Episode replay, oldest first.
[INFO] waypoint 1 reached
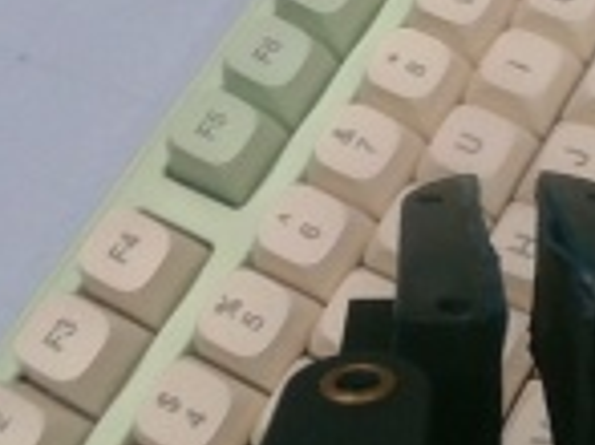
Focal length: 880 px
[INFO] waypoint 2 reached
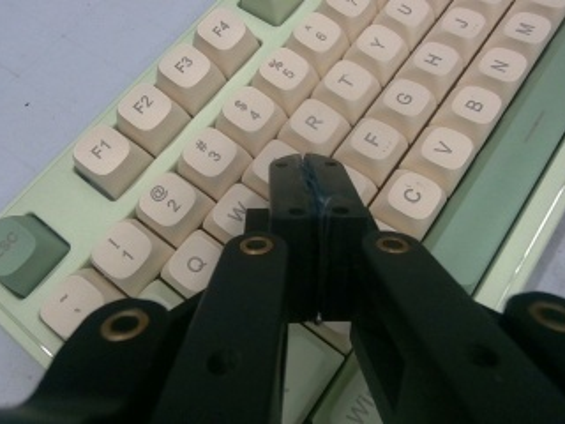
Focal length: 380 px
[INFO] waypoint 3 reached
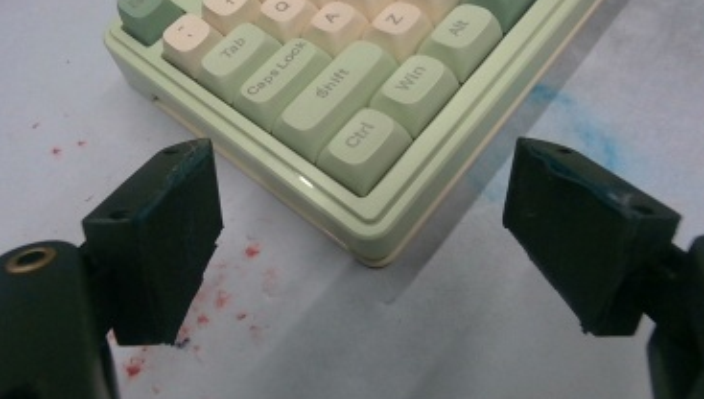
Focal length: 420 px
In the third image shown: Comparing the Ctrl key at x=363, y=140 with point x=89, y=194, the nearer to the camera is the Ctrl key at x=363, y=140.
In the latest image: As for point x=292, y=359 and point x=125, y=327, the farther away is point x=292, y=359.
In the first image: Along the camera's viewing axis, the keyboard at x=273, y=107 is 17.7 centimetres out.
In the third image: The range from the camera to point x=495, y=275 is 11.9 centimetres.
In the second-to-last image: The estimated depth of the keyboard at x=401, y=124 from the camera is 12.0 centimetres.
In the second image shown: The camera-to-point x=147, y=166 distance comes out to 12.2 centimetres.
